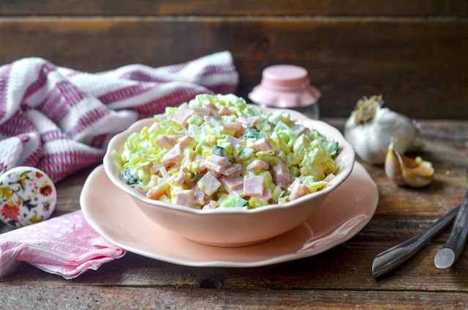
> Judging true size rather than image size, which is larger, the pink plate at pixel (189, 252) or the pink ceramic bowl at pixel (233, 217)?
The bigger one is the pink plate.
> Grasp planning: width of the garlic clove at pixel (407, 169)?
2.1 cm, roughly.
> wondering how long the garlic clove at pixel (407, 169) is
3.8 cm, roughly.
> Please estimate the real-world length of the pink jar lid at pixel (284, 88), taking its longest visible dimension.
Around 5.7 cm, longest side.
> How far is the pink ceramic bowl at pixel (233, 217) from me, looking through this camera?
I'd estimate 40.7 cm.
